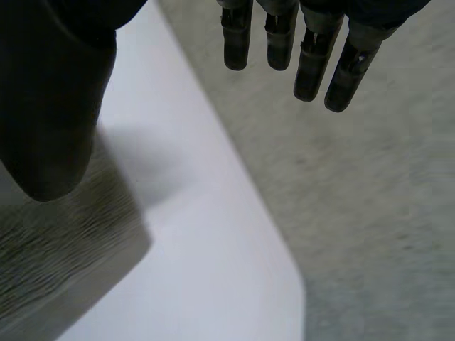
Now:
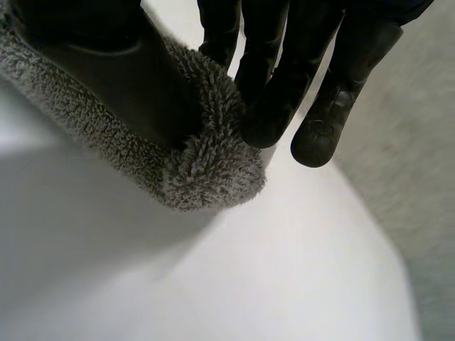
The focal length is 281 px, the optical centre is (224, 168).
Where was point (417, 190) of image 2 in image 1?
[325, 209]
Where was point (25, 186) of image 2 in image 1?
out of view
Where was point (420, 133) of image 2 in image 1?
[334, 149]
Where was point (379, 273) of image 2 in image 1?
[267, 302]
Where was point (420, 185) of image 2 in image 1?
[328, 203]
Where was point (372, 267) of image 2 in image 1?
[258, 296]
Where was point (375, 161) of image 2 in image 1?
[288, 173]
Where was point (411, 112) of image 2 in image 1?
[327, 125]
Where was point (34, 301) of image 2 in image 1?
out of view
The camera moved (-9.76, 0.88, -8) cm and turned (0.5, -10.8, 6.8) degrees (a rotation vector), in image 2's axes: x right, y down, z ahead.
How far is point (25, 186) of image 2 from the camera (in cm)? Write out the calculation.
Match in image 1: out of view, so can't triangulate
Estimated depth ≈ 13.1 cm
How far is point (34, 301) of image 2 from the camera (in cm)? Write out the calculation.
Match in image 1: out of view, so can't triangulate
Estimated depth ≈ 11.1 cm
